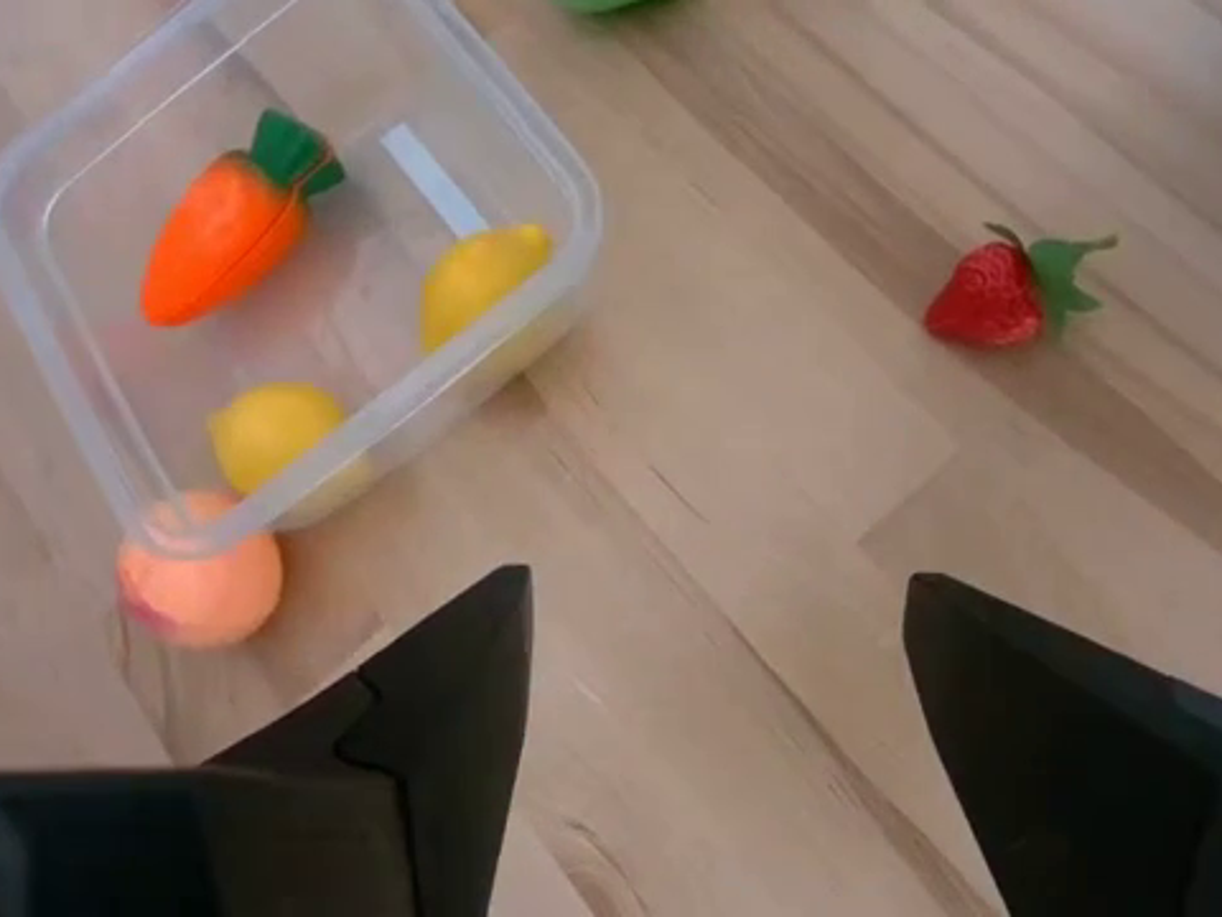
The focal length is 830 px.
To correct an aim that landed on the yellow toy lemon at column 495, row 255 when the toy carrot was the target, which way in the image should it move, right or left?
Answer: Left
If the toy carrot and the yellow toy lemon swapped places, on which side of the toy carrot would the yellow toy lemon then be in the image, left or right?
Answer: Left
